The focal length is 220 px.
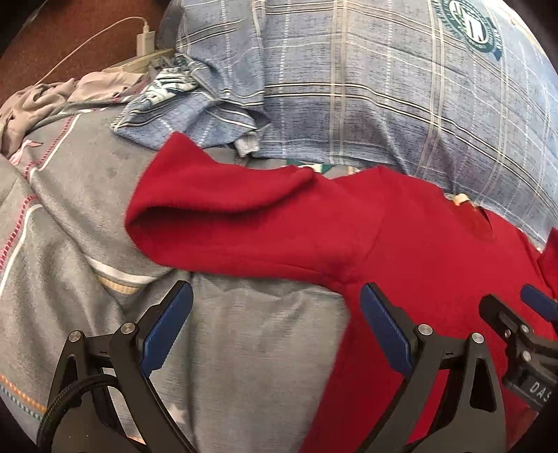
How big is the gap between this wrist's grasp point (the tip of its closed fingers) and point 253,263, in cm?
3.4

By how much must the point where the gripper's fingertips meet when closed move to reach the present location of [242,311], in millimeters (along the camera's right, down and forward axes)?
(-24, 26, 17)

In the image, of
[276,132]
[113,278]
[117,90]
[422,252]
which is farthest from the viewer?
[276,132]

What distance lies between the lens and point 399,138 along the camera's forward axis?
248 mm

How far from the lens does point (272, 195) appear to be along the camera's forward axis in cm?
19.7

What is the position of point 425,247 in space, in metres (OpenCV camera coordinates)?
(0.135, 0.018, 0.160)

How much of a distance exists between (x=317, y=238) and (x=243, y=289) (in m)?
0.07

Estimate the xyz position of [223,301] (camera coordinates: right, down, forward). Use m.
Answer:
(-0.040, 0.056, 0.154)

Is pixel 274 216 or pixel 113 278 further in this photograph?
pixel 274 216

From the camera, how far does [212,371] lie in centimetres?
11.6

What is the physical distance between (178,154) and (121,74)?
20.1cm

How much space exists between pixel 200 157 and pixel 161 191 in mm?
74

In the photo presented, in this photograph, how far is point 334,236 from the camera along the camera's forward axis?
6.61 inches

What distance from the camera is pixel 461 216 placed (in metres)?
0.20

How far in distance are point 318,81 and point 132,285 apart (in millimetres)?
314

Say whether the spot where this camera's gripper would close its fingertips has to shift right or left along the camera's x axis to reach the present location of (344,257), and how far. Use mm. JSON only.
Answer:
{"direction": "right", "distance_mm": 51}

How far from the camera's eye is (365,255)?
0.15 m

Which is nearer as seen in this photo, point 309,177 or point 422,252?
point 422,252

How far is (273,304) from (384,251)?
0.10m

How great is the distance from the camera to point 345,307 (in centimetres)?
14.5

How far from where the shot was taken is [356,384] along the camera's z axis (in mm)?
99

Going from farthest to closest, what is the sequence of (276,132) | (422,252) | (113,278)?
(276,132) > (422,252) > (113,278)

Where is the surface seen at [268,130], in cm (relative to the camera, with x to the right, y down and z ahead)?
(-1.2, -14.6, 30.1)

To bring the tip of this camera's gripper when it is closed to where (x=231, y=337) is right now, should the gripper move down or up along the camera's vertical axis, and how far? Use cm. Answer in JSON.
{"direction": "down", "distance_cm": 4.1}

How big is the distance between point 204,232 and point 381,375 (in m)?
0.17

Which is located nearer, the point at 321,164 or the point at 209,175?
the point at 209,175

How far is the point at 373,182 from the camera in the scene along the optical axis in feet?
0.75
